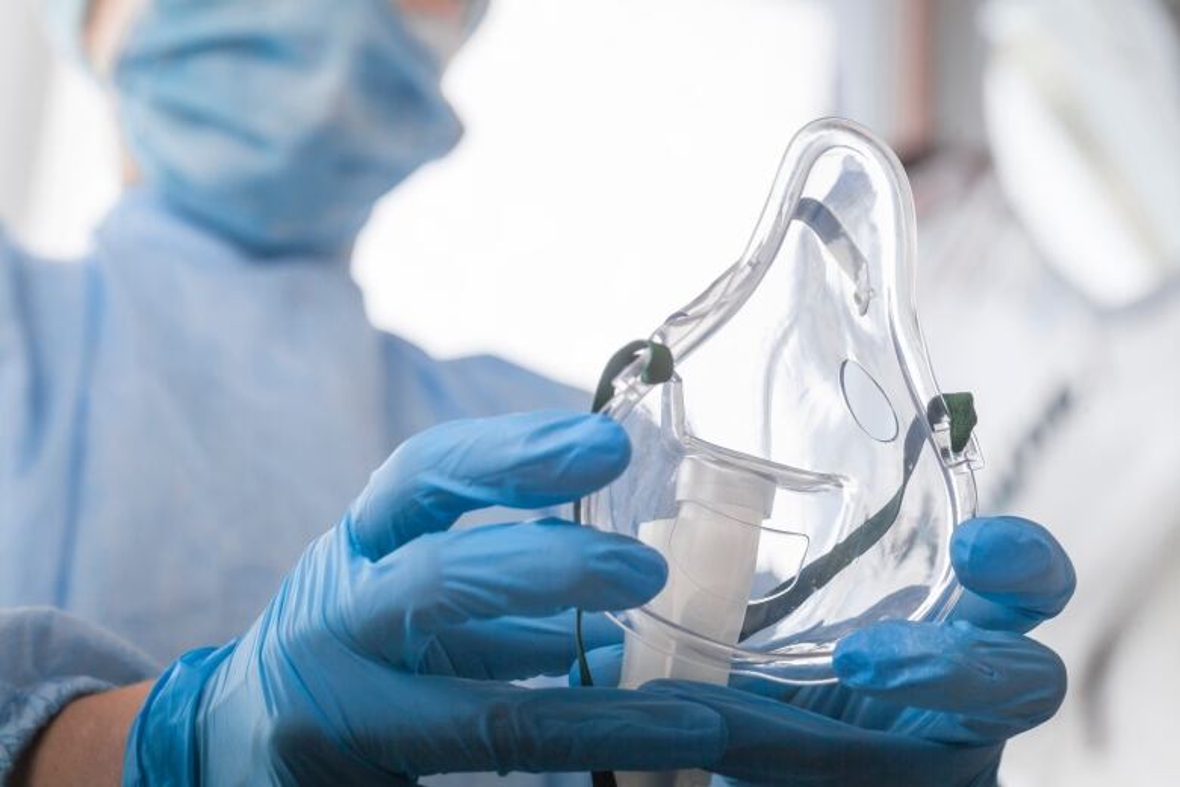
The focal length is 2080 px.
The span of the clear plastic oxygen mask located at (x=791, y=438) from edge to edge is 4.2 in.
The actual length of the clear plastic oxygen mask located at (x=791, y=438) is close to 6.1 in.
To grasp the blue nitrile glove located at (x=433, y=631), the gripper must open about 3.3 in.
The black elastic strap located at (x=872, y=524) and the clear plastic oxygen mask located at (x=791, y=438) sit about 1.3 in from each other.
The black elastic strap located at (x=872, y=524) sits 22.7 in from the camera.
